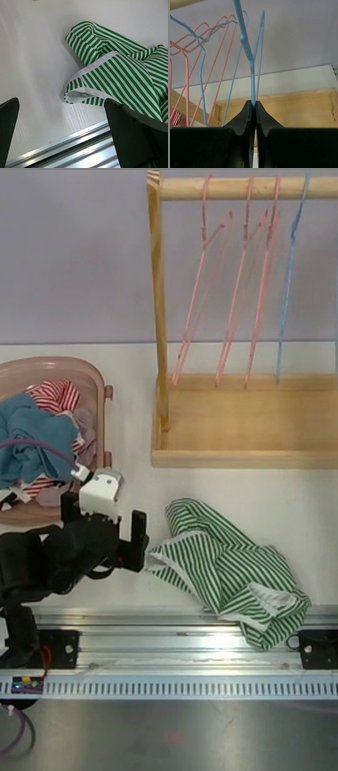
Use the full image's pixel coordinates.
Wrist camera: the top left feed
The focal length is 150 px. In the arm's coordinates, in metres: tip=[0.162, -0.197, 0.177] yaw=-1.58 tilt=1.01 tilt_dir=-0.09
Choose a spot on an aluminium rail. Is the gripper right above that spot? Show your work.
Aluminium rail: pixel (68, 150)
Going straight down, the gripper lands at: (53, 103)
Error right in the picture ≈ 0.034 m
Error up in the picture ≈ -0.099 m
Picture right, in the arm's axes = (cos(yaw), sin(yaw)) = (cos(-1.58), sin(-1.58)) = (-0.009, -1.000)
Picture up, in the arm's axes = (-sin(yaw), cos(yaw)) = (1.000, -0.009)
Move = error right * picture right + error up * picture up = 0.034 * (-0.009, -1.000) + (-0.099) * (1.000, -0.009) = (-0.099, -0.033) m
Target = tip + move = (0.162, -0.197) + (-0.099, -0.033) = (0.063, -0.230) m
Distance to move = sqrt((-0.099)^2 + (-0.033)^2) = 0.104 m
Lined up (within 0.02 m)? 0.104 >= 0.02, so no
